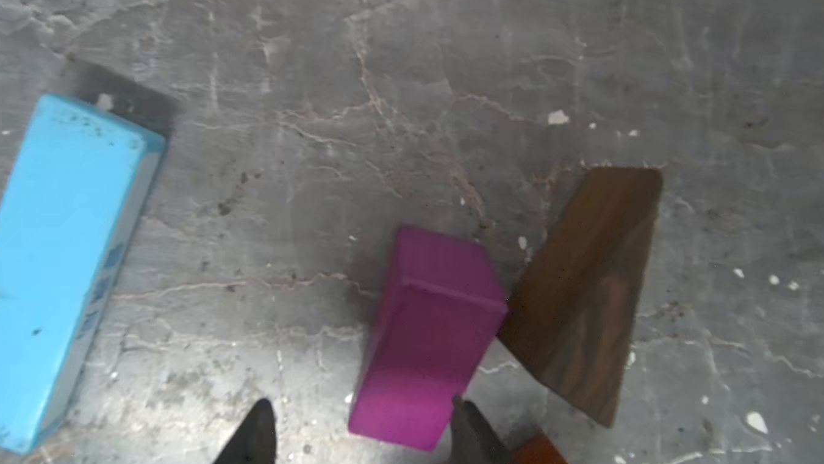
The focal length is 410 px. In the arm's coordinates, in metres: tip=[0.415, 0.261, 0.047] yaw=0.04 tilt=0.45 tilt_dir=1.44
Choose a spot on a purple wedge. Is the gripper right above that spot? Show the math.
Purple wedge: pixel (427, 331)
Where the gripper would land: (369, 383)
Offset right in the image ≈ 0.014 m
Offset up in the image ≈ 0.015 m
Image right, in the arm's axes = (cos(yaw), sin(yaw)) = (cos(0.04), sin(0.04)) = (0.999, 0.040)
Image up, in the arm's axes = (-sin(yaw), cos(yaw)) = (-0.040, 0.999)
Move = offset right × image right + offset up × image up = 0.014 × (0.999, 0.040) + 0.015 × (-0.040, 0.999) = (0.013, 0.016) m
Target = tip + move = (0.415, 0.261) + (0.013, 0.016) = (0.428, 0.277) m
Length of the move = √(0.013² + 0.016²) = 0.021 m
Lined up (within 0.02 m)? 0.021 ≥ 0.02, so no
